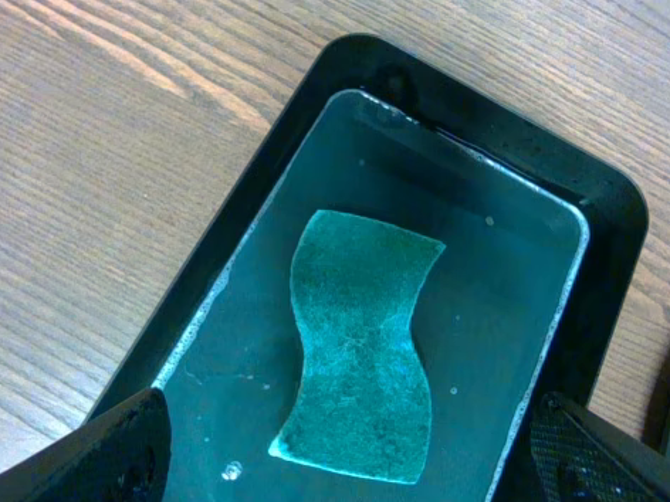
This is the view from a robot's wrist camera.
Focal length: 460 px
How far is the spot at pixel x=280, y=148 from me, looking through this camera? The spot at pixel x=280, y=148 sits about 23.2 cm away.
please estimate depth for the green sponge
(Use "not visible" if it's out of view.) 20.4 cm or so.
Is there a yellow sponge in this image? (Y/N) N.
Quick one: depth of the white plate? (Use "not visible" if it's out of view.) not visible
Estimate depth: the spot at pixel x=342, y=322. 20.7 cm or so.
